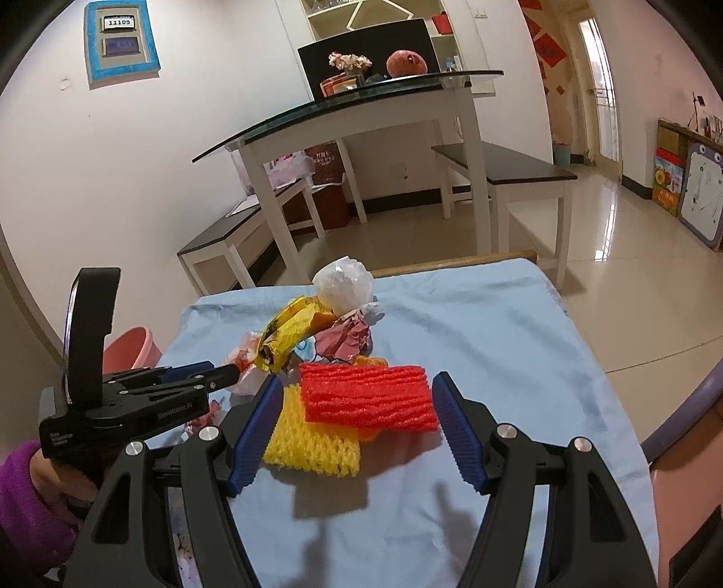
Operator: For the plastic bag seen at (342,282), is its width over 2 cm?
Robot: Yes.
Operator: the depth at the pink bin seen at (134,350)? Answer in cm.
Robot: 39.8 cm.
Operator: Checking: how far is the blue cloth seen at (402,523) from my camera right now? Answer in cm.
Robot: 12.9 cm.
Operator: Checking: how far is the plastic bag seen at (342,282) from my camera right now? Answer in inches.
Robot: 10.5 in.
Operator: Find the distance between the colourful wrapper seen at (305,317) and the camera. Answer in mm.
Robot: 273 mm.
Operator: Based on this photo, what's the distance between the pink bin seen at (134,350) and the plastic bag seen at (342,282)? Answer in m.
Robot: 0.447 m.
